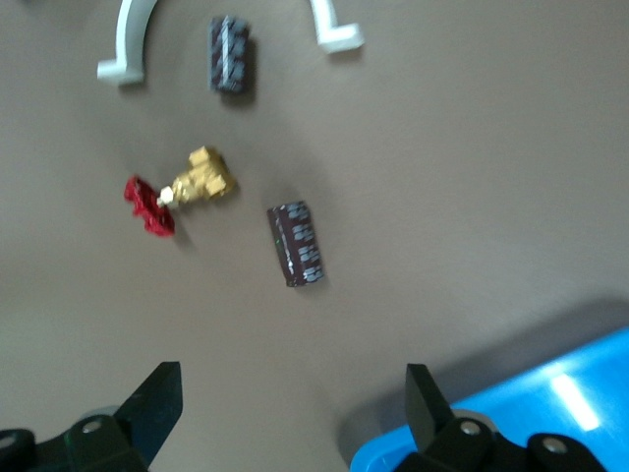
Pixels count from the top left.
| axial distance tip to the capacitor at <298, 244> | 119 millimeters |
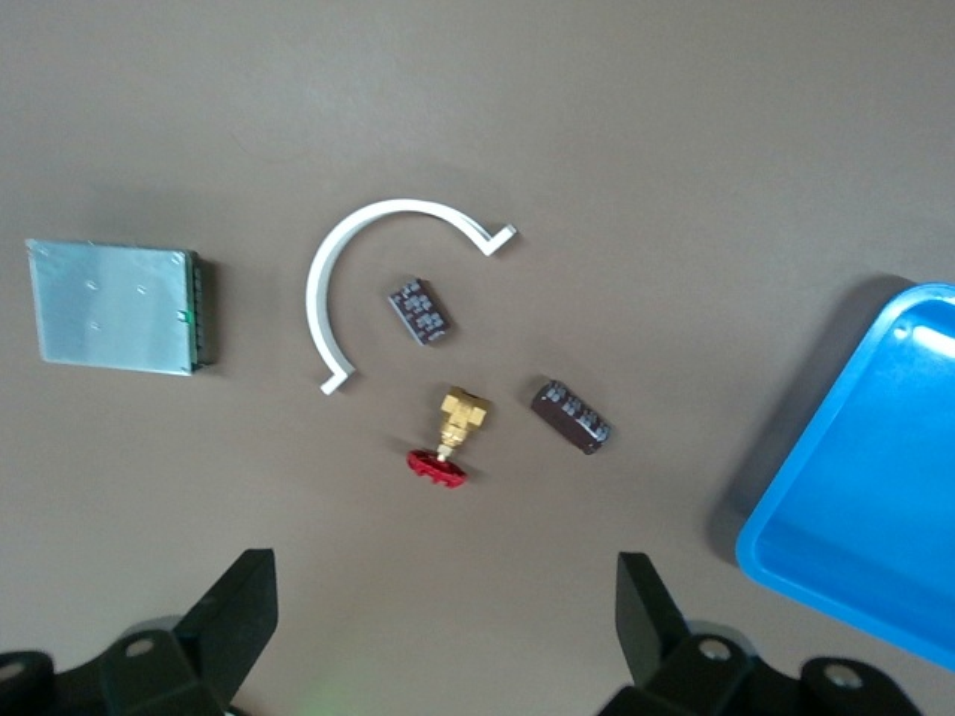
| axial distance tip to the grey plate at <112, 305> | 298 millimeters |
